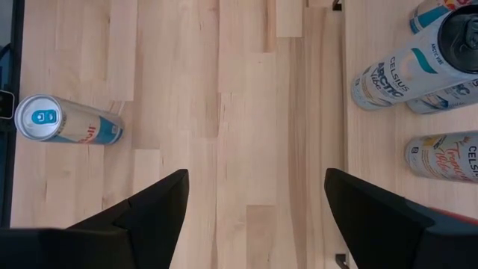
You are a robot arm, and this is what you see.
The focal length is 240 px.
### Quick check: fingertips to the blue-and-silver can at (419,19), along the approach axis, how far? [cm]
About 25.6 centimeters, forward only.

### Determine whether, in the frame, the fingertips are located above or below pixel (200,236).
The fingertips appear above pixel (200,236) in the frame.

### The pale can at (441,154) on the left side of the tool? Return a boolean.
false

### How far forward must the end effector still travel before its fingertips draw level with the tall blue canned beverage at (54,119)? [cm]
14.7 centimeters forward.

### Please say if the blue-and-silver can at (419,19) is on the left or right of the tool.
The blue-and-silver can at (419,19)? right.

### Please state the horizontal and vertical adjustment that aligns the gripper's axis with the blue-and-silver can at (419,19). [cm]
Move the gripper 23.1 centimeters to the right and 9.0 centimeters up.

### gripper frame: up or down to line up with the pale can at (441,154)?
To aim directly at the pale can at (441,154), the end effector must shift, in its own frame, down.

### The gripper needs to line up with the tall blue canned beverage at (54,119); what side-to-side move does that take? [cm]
It's 20.5 centimeters to the left.

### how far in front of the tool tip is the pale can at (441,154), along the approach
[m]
The pale can at (441,154): 0.147 meters.

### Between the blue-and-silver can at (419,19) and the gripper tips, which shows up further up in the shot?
The blue-and-silver can at (419,19) is further up in the shot.

